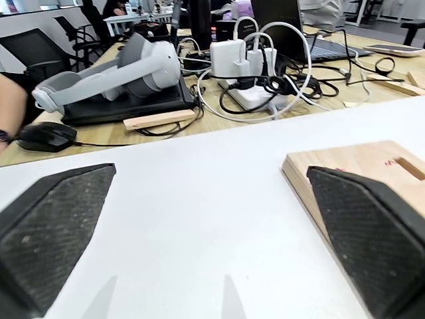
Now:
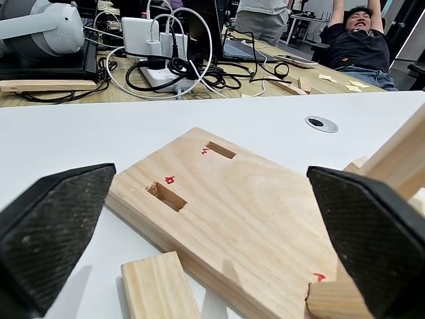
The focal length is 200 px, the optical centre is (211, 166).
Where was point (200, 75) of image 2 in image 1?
[299, 90]
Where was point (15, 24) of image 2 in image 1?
[129, 68]
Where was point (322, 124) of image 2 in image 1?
out of view
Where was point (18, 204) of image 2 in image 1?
on the gripper
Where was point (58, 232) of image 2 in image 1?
on the gripper
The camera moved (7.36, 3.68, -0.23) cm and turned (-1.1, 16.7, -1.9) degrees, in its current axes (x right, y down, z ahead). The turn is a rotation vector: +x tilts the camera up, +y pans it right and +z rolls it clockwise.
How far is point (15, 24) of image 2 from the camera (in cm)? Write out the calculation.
Match in image 1: (129, 68)
Lens distortion: too large to triangulate
Depth by eye ≈ 31.5 cm
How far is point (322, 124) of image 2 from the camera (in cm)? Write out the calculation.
Match in image 1: out of view, so can't triangulate
Depth by eye ≈ 38.8 cm
